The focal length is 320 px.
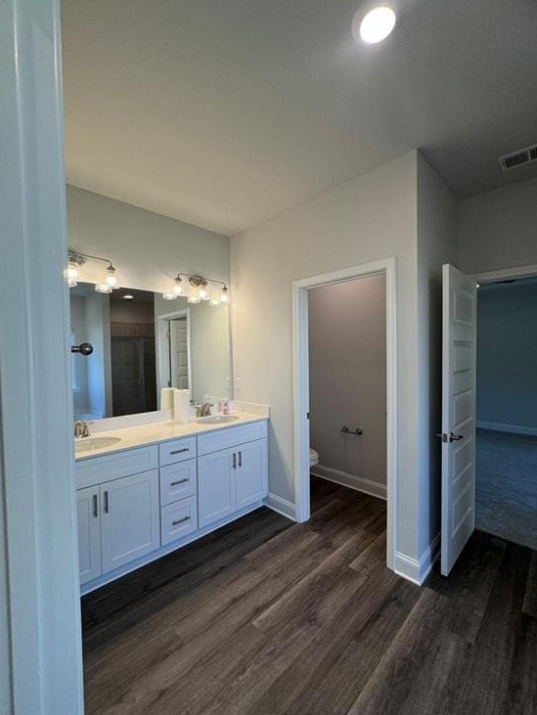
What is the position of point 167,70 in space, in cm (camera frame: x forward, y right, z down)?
(144, -45, -128)

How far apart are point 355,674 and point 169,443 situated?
1.63 meters

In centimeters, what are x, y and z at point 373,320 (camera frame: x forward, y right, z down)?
(320, 106, -37)

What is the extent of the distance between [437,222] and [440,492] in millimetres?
1976

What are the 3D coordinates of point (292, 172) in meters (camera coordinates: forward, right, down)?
(2.23, 0.17, -1.29)

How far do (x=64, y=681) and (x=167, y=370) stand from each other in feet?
8.49

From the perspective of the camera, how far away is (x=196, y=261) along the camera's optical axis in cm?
309

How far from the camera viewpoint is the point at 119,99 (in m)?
1.59

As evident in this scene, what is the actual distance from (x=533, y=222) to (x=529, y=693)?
8.94 ft

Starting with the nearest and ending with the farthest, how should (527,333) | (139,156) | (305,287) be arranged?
(139,156), (305,287), (527,333)

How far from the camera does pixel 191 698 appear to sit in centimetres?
134

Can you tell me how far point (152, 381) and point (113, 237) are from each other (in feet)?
4.04

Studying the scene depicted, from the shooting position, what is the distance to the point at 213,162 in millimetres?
2093

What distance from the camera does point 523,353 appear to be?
5.52 m

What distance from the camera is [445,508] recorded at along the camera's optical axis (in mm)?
1997

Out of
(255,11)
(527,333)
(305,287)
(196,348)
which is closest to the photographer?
(255,11)

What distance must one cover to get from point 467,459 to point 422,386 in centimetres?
87

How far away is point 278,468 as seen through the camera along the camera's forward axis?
9.50 feet

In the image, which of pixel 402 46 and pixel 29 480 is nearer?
pixel 29 480

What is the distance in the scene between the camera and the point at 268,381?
9.74ft

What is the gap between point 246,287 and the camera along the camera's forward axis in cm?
319

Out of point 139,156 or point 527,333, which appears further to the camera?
point 527,333

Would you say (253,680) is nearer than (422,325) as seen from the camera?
Yes
